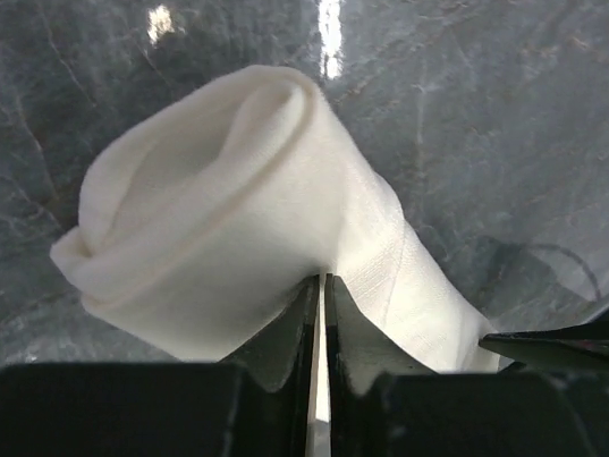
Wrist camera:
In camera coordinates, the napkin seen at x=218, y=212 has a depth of 12 centimetres.
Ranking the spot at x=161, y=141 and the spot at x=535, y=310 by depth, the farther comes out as the spot at x=535, y=310.
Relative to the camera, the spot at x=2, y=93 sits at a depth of 10 centimetres.
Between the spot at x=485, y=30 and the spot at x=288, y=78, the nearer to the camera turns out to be the spot at x=288, y=78.
